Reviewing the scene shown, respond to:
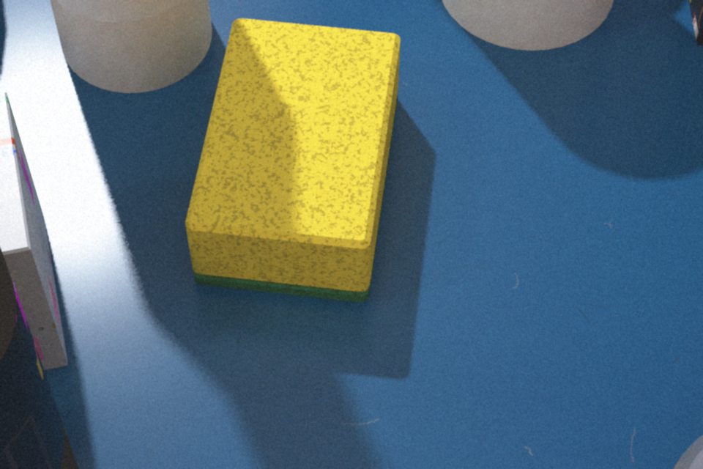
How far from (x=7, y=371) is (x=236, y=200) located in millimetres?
136

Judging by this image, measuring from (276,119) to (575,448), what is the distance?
0.153m

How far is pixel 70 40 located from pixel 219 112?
78 millimetres

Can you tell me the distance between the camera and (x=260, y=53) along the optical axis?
1.726 ft

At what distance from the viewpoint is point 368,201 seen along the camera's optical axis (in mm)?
489

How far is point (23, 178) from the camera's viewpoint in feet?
1.522

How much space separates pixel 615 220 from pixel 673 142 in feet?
0.146

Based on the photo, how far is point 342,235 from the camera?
0.481m

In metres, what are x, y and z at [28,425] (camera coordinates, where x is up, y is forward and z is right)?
(-0.052, 0.396, -0.088)

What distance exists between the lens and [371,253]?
495mm

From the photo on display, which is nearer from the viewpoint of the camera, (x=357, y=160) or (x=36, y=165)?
(x=357, y=160)

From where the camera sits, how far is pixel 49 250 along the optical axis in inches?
20.44

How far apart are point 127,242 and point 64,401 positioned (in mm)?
66

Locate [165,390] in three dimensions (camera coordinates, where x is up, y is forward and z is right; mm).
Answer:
(-53, 490, -63)

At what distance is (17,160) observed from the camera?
0.455 m

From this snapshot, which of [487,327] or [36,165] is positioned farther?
[36,165]

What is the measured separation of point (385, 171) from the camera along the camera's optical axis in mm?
529

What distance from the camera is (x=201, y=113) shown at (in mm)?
558

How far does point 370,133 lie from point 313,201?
0.114 ft

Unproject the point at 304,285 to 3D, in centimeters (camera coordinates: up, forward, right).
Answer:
(-1.8, 50.4, -1.6)
